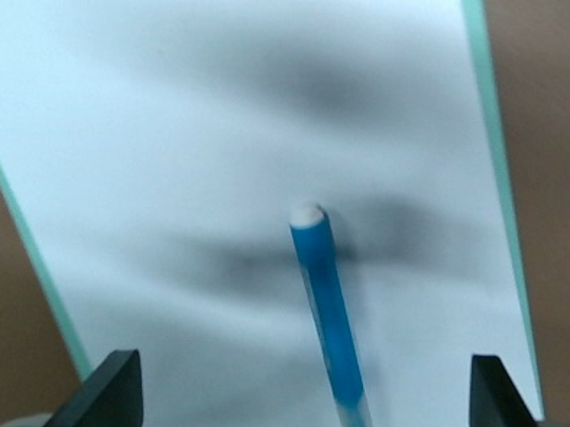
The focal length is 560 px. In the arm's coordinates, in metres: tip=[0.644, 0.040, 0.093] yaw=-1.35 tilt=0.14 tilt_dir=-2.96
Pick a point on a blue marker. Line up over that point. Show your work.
Blue marker: pixel (310, 226)
Where the gripper would land: (322, 253)
Gap right in the picture ≈ -0.005 m
Gap up in the picture ≈ 0.012 m
Picture right, in the arm's axes = (cos(yaw), sin(yaw)) = (cos(-1.35), sin(-1.35)) = (0.219, -0.976)
Picture up, in the arm's axes = (-sin(yaw), cos(yaw)) = (0.976, 0.219)
Move = gap right * picture right + gap up * picture up = -0.005 * (0.219, -0.976) + 0.012 * (0.976, 0.219) = (0.011, 0.008) m
Target = tip + move = (0.644, 0.040) + (0.011, 0.008) = (0.655, 0.048) m
Distance to move = sqrt(0.011^2 + 0.008^2) = 0.014 m
Lined up before the move (within 0.02 m)? 0.014 < 0.02, so yes
